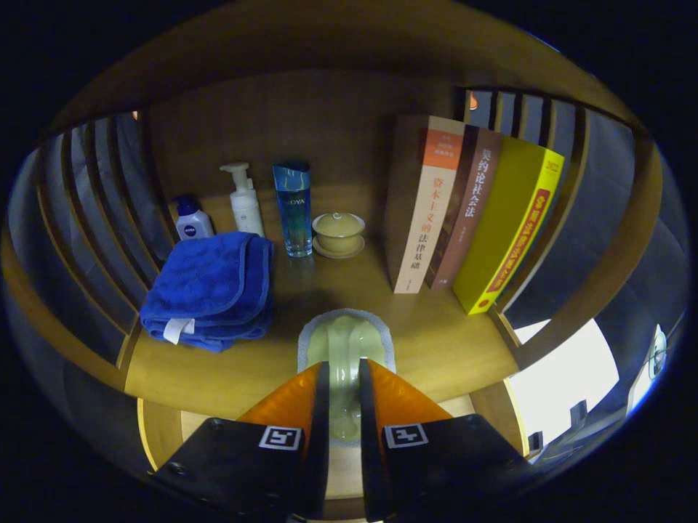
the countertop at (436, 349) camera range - 26.4 cm.
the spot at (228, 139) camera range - 28.6 cm.
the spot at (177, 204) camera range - 34.0 cm.
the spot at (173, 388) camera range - 18.5 cm.
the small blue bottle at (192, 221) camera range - 32.9 cm.
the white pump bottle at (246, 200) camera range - 33.2 cm.
